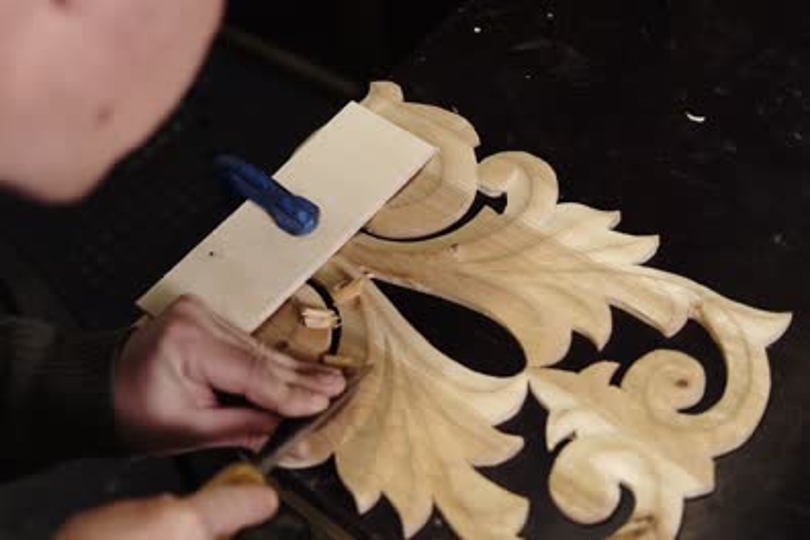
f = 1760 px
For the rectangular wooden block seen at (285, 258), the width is 7 centimetres.
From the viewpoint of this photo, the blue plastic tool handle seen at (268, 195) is 124 centimetres away.
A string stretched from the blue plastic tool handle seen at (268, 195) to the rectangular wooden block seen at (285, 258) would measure 5 centimetres.
